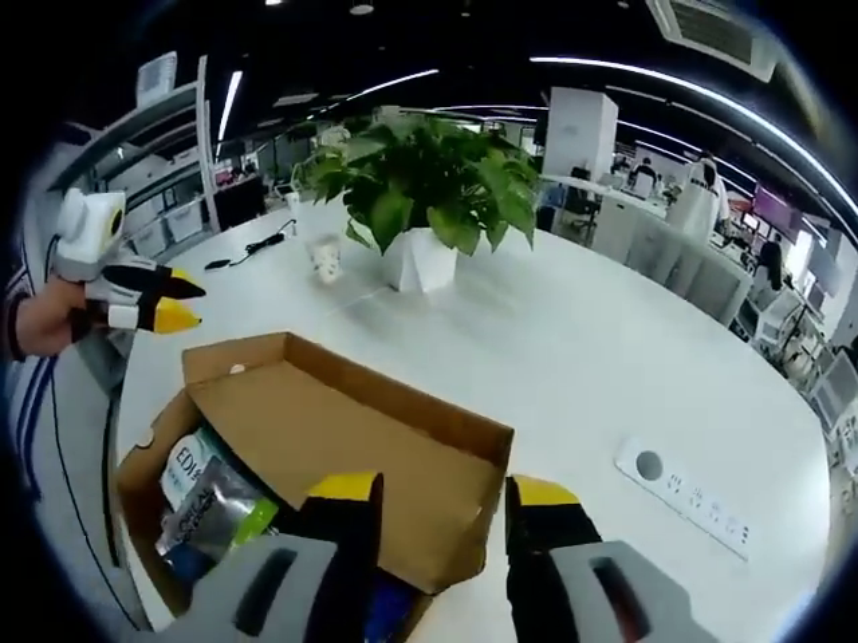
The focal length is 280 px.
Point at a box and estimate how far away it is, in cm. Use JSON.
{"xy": [304, 415], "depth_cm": 24.1}
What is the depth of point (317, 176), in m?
0.356
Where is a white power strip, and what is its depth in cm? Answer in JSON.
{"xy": [641, 462], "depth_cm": 24.6}
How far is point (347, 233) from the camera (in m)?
0.400
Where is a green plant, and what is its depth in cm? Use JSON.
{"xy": [409, 173], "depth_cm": 33.4}
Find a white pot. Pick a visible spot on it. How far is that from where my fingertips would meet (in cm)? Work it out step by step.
Where the fingertips would meet: at (465, 460), depth ≈ 12.8 cm
White pot: at (418, 264), depth ≈ 44.8 cm
Ahead = object depth - fingertip depth = 44.8 - 12.8 = 32.0 cm
Right of the fingertips ≈ -5.0 cm
Down from the fingertips ≈ -18.9 cm
Total distance = sqrt(ahead^2 + right^2 + down^2) = sqrt(32.0^2 + (-5.0)^2 + (-18.9)^2) = 37.5 cm
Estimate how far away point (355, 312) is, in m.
0.446
